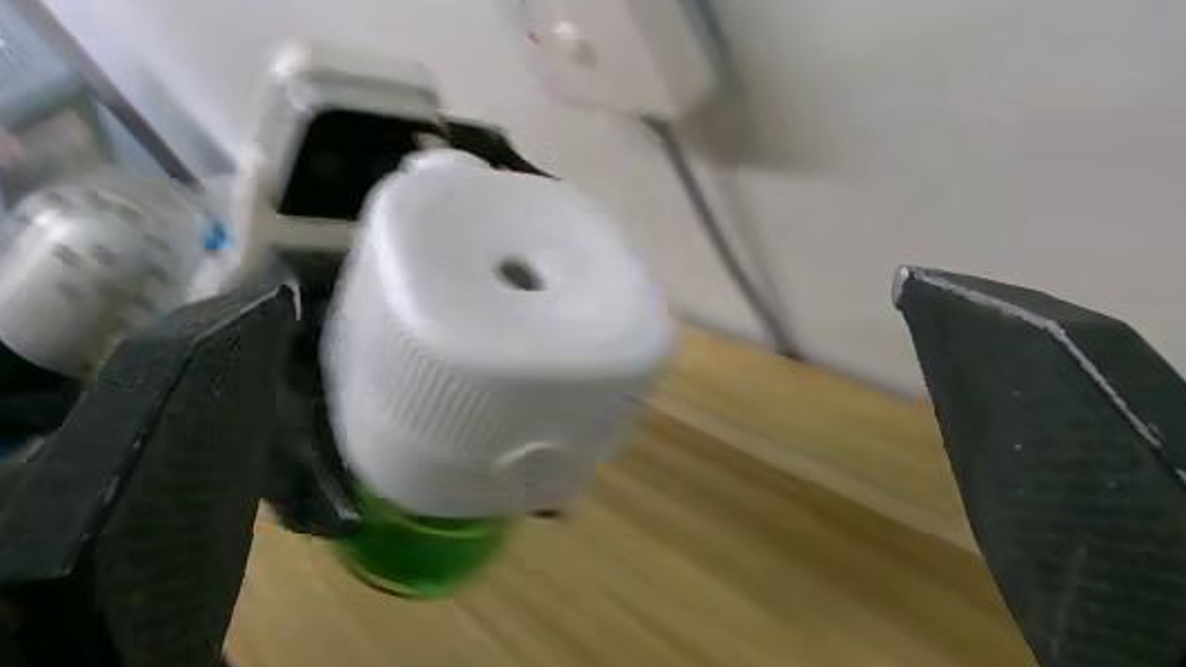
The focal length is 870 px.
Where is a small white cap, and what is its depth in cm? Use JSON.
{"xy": [497, 341], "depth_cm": 11.3}
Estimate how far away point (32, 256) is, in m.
0.289
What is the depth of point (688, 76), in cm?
29.9
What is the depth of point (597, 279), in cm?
13.0
